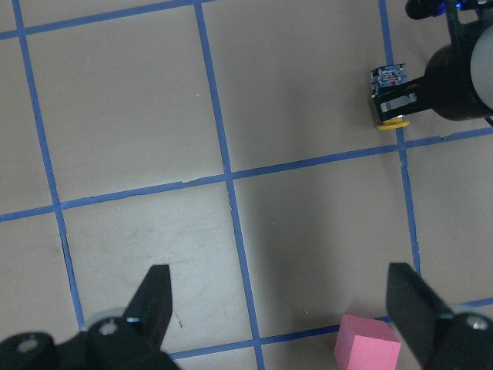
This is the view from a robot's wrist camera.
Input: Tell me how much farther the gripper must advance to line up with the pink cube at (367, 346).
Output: around 25.2 centimeters
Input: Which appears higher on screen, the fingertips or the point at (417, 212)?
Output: the point at (417, 212)
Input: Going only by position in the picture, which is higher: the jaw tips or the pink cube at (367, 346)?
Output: the jaw tips
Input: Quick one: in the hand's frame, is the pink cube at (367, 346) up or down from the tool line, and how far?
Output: down: 22.0 centimeters
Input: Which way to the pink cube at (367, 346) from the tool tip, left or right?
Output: right
